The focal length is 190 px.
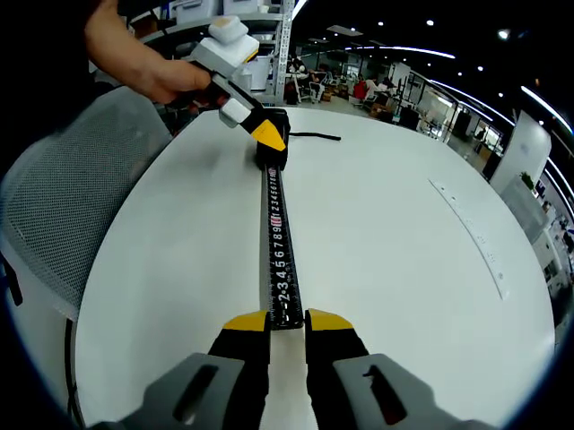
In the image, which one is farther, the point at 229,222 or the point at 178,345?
the point at 229,222

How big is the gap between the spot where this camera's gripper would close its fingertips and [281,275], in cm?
2.8

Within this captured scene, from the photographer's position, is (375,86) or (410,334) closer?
(410,334)

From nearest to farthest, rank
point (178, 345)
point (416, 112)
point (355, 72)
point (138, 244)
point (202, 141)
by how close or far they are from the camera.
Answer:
point (178, 345)
point (138, 244)
point (202, 141)
point (416, 112)
point (355, 72)

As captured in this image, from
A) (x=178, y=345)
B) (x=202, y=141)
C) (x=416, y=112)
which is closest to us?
(x=178, y=345)

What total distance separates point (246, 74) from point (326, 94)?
402.2 centimetres

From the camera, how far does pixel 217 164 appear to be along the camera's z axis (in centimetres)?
27.7

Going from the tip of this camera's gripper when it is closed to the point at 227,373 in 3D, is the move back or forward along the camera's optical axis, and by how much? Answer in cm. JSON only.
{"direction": "back", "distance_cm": 7.7}

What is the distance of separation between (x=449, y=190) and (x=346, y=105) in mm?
4948

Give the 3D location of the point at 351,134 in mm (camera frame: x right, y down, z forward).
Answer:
(157, -224, 433)

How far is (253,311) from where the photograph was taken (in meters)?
0.14

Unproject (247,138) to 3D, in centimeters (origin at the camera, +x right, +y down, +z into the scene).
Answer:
(-8.5, -17.1, 35.5)

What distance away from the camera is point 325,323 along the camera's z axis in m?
0.08

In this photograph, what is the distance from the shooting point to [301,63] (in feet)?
11.25

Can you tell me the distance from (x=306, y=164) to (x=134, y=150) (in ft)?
1.07

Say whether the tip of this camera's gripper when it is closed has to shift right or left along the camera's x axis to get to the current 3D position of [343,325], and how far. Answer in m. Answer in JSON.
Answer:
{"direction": "right", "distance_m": 0.023}

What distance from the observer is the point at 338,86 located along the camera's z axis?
4.37 metres

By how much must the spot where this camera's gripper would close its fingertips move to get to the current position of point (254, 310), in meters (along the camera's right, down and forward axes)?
(-0.032, 0.009, 0.012)

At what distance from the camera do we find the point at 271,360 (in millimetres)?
111

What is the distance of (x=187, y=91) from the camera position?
0.18 metres

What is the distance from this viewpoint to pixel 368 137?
17.39 inches

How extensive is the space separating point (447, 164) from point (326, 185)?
21.26 inches

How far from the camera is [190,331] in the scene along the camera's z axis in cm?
11.7

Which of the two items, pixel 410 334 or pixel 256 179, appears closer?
pixel 410 334

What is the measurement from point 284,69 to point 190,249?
106.4cm

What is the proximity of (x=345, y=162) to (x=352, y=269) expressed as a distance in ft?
0.70

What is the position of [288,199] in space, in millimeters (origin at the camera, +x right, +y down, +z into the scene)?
(-2, -28, 232)
